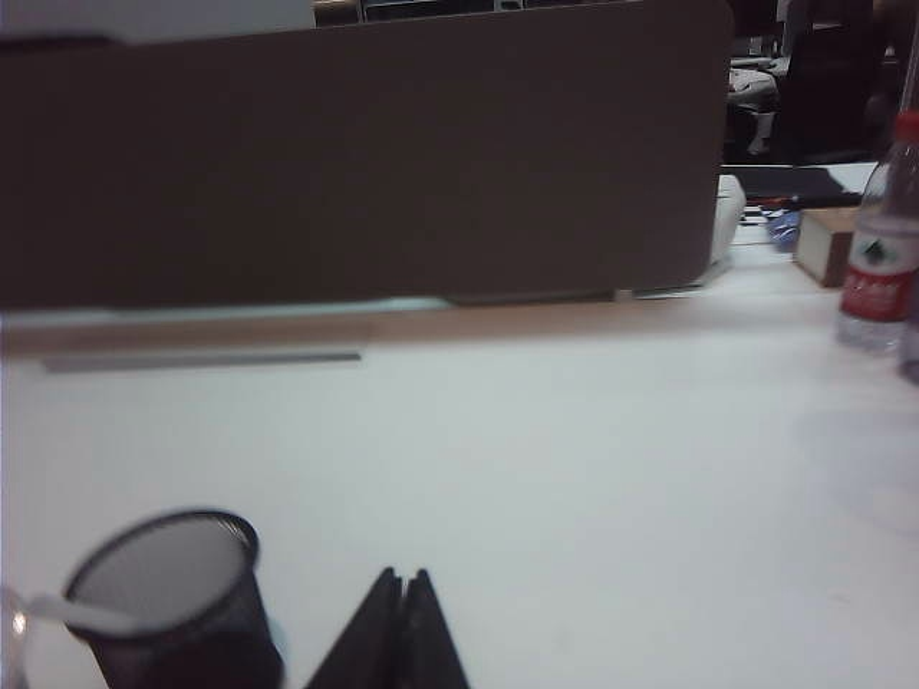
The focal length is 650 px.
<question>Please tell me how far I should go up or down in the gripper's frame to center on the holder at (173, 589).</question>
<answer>Down: 8.0 inches</answer>
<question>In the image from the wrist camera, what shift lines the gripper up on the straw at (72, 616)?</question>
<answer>Left: 7.0 inches, down: 7.4 inches</answer>
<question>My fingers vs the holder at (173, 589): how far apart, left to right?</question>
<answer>Left: 5.7 inches</answer>
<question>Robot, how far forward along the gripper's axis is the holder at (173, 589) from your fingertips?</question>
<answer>6.1 inches</answer>
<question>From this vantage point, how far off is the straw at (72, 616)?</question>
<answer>12.0 inches</answer>
